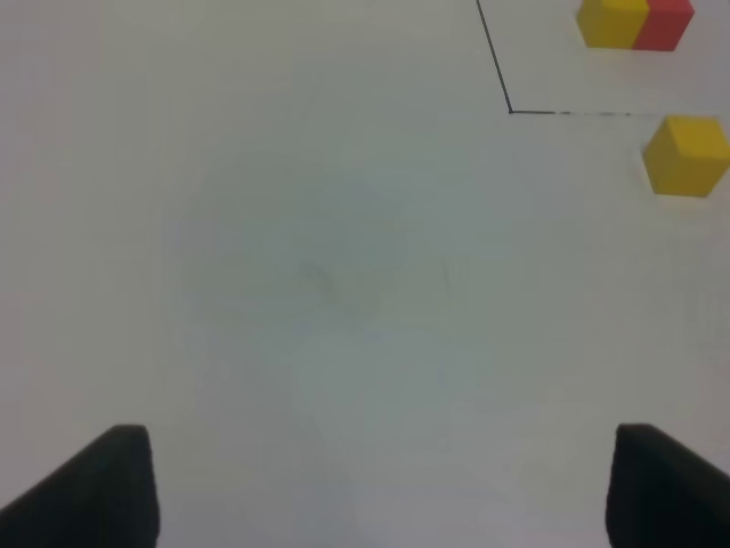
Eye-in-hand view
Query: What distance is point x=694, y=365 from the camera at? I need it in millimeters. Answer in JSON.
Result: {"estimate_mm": 377}
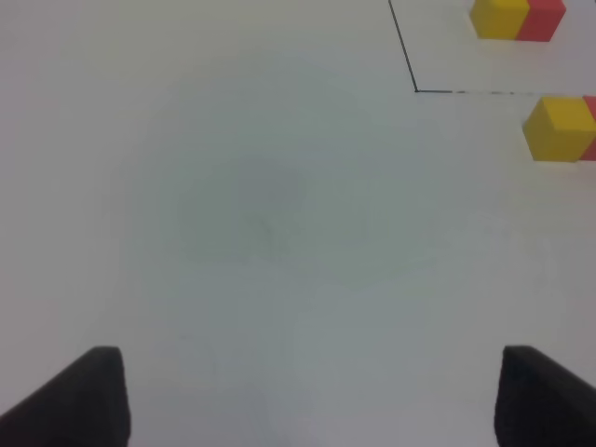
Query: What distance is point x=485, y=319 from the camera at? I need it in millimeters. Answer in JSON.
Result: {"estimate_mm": 364}
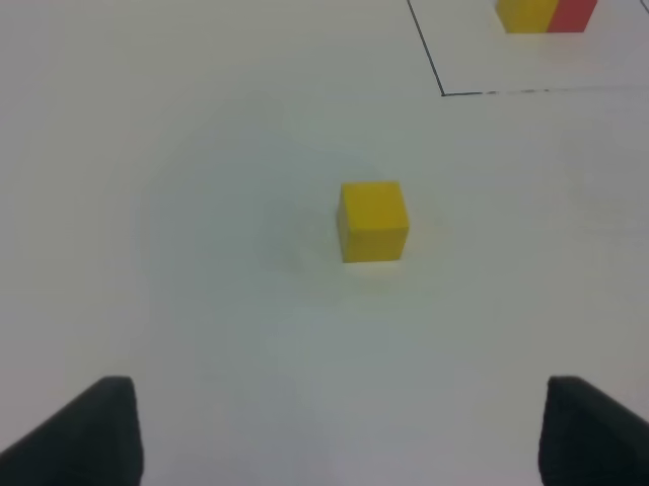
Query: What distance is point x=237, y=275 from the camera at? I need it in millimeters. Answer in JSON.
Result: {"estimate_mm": 384}
